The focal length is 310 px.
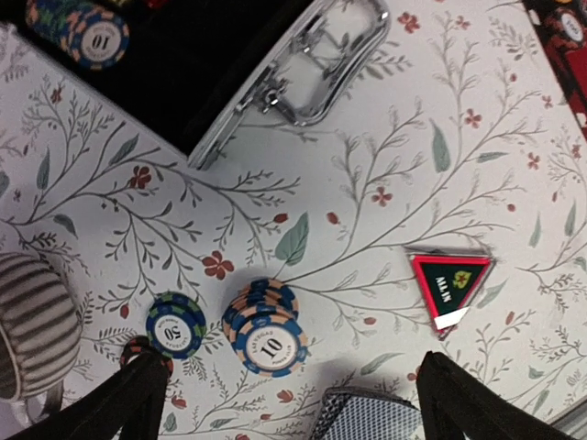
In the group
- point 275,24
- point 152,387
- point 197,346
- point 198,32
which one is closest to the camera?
point 152,387

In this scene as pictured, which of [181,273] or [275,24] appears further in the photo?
[181,273]

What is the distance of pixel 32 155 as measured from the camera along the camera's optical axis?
0.605ft

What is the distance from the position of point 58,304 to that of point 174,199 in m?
0.11

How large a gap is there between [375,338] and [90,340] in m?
0.21

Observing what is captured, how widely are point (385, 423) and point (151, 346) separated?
0.17m

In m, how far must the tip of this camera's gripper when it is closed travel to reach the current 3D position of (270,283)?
0.09

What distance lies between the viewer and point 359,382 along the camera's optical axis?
193 millimetres

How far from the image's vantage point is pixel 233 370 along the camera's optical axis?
0.635 ft

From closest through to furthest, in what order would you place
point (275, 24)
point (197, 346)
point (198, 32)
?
point (275, 24)
point (198, 32)
point (197, 346)

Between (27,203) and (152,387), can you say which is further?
(27,203)

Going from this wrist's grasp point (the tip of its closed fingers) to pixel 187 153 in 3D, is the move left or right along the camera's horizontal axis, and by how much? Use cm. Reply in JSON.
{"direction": "left", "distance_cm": 5.3}

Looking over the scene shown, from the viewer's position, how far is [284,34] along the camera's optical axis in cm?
14.6

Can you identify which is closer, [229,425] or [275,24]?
[275,24]

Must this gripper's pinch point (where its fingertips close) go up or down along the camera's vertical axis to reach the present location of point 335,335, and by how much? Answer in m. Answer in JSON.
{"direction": "down", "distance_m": 0.025}

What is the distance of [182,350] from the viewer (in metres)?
0.19

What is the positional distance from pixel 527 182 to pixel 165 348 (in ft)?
0.92

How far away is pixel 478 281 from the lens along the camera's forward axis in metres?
0.18

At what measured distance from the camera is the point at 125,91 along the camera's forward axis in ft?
0.52

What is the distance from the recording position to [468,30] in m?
0.18

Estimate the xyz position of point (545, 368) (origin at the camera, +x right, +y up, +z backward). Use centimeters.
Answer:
(22.9, -13.7, -19.3)

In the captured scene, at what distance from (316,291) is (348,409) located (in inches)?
3.08

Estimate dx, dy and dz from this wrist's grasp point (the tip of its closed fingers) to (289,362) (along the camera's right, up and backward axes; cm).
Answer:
(-0.1, -3.0, -6.8)

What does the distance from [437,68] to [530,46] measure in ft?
0.33

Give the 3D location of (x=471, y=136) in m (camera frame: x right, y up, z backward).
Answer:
(0.121, 0.053, -0.181)

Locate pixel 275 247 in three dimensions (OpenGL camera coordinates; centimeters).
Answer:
(-0.9, -1.9, -18.7)

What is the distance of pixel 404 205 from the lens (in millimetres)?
185
